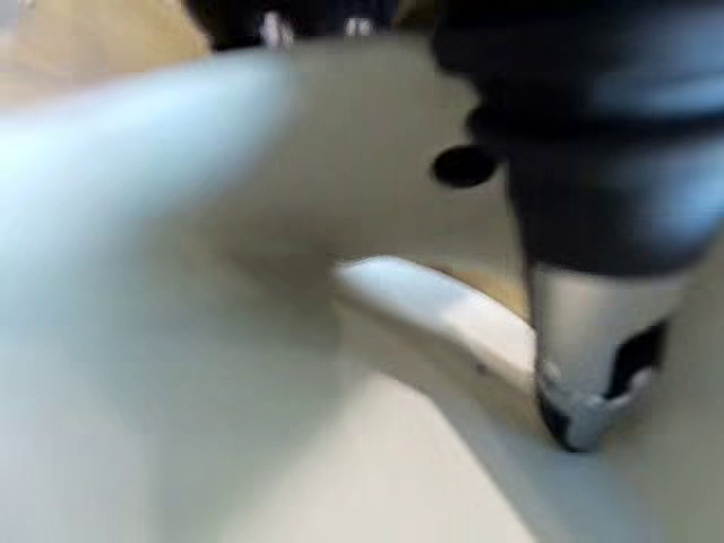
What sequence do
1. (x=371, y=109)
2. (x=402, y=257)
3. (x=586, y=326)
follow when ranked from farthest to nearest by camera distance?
(x=402, y=257) → (x=371, y=109) → (x=586, y=326)

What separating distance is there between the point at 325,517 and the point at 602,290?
7.6 centimetres

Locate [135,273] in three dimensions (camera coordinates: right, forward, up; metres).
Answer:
(-0.069, 0.104, 0.005)

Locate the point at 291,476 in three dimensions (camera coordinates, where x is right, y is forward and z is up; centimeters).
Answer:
(-1.9, 8.7, -4.6)

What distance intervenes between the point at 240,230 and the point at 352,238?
0.123ft

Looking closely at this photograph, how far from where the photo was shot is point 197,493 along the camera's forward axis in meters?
0.079

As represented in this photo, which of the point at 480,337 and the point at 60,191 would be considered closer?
the point at 60,191

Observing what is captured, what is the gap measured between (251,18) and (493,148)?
94mm

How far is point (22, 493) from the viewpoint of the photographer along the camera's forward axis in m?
0.067

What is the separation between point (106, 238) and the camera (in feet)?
0.336

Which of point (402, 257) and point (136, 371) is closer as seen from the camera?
point (136, 371)

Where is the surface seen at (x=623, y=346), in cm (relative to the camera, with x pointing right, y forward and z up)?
(5.4, 7.5, -1.2)

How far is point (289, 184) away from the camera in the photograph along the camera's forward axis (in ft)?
0.356

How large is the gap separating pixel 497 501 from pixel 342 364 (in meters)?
0.059

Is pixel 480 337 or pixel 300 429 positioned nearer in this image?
pixel 300 429

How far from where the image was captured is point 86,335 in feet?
0.291

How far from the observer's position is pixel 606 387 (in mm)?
83

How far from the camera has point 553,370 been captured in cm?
8.3

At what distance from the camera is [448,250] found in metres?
0.126

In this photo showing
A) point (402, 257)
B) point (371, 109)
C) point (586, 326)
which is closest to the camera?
point (586, 326)

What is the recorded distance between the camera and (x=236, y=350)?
0.107 m

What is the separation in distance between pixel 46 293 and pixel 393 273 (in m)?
0.122

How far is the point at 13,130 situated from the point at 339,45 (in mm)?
98
